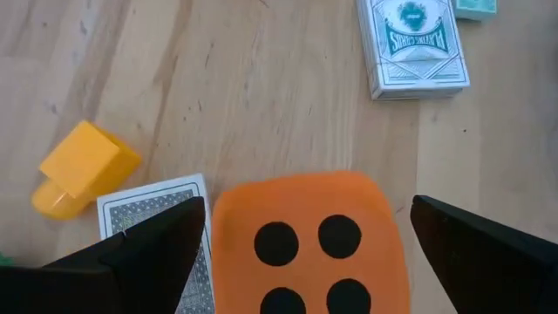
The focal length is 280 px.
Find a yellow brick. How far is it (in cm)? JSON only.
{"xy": [80, 166], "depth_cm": 16.0}
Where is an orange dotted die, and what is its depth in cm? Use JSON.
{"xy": [310, 240], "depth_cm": 10.9}
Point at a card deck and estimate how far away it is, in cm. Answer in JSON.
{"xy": [136, 210], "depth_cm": 16.8}
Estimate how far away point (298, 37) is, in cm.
22.0
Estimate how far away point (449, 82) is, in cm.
19.5
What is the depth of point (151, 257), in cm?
7.1
